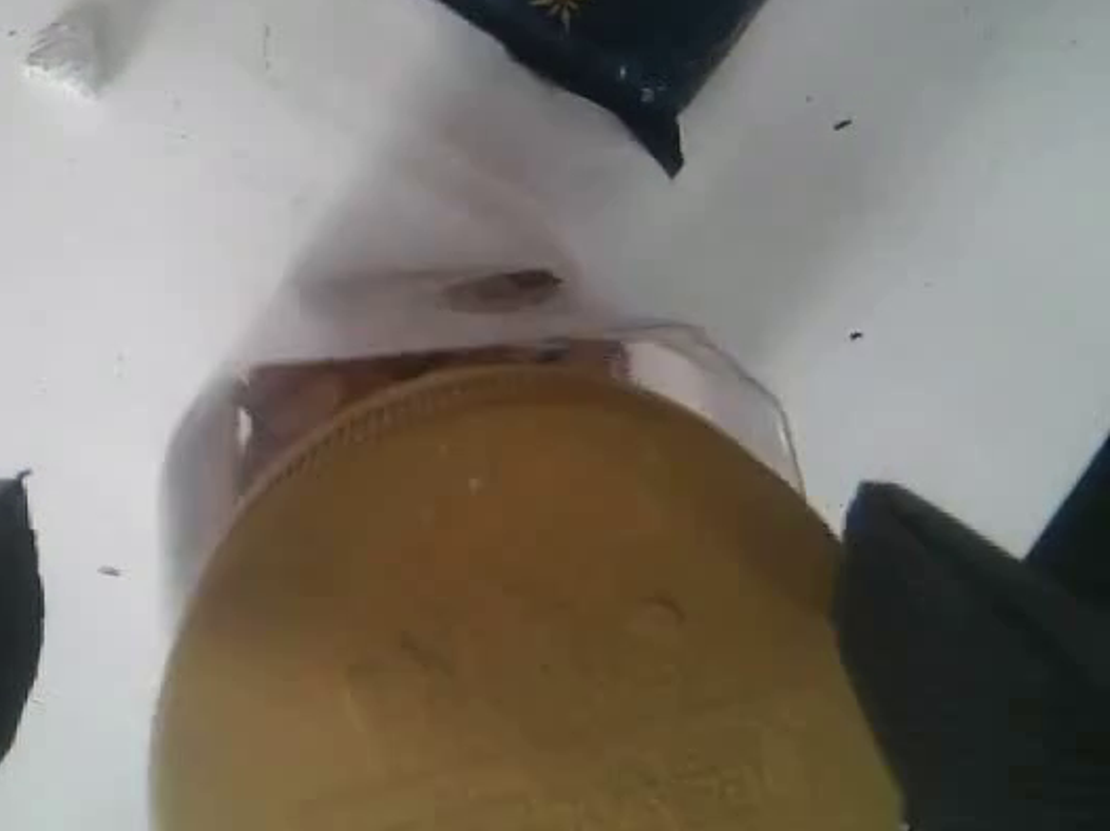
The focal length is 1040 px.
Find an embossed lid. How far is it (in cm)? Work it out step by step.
Location: (515, 600)
Edge pixels: (195, 600), (828, 600)
Apparent size = 828 - 195 = 633 px
Real size ≈ 7.2 cm
Distance from the camera = focal length * real size / apparent size = 1040 * 7.2 / 633 = 11.8 cm
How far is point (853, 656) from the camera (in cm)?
11.7
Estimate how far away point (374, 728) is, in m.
0.118
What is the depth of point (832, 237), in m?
0.285
